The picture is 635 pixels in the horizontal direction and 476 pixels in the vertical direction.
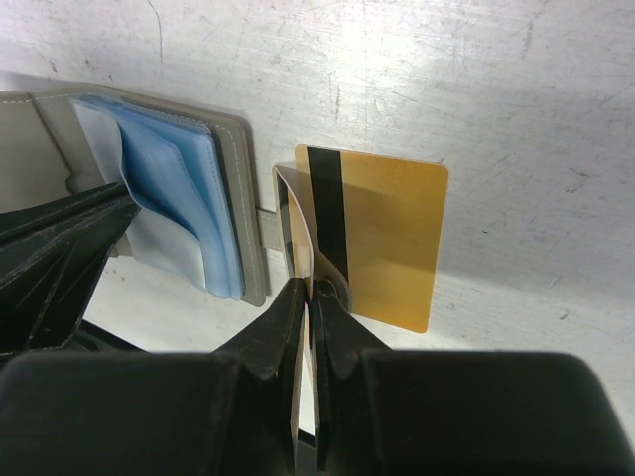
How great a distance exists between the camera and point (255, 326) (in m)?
0.09

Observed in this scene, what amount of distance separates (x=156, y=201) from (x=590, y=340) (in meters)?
0.19

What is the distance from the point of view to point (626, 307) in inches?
4.80

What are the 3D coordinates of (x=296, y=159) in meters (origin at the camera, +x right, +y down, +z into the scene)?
(-0.007, -0.028, 0.141)

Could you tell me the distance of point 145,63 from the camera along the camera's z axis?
0.472 feet

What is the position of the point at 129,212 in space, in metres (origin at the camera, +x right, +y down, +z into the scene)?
(-0.091, -0.012, 0.190)

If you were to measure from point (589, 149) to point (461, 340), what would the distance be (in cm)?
9.4

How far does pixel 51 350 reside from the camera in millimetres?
179

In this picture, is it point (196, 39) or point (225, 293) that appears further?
point (225, 293)

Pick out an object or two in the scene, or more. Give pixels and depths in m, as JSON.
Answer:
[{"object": "gold credit card", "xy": [288, 218], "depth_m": 0.164}]

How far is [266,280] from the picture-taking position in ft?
0.65

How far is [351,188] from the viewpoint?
0.14m

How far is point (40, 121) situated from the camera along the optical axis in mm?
181

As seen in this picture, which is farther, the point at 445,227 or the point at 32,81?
the point at 32,81

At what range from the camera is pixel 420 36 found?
9.9cm

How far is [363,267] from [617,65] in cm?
10.3

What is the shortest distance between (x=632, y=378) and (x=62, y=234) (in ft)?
0.74

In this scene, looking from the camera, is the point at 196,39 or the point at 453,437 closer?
the point at 453,437
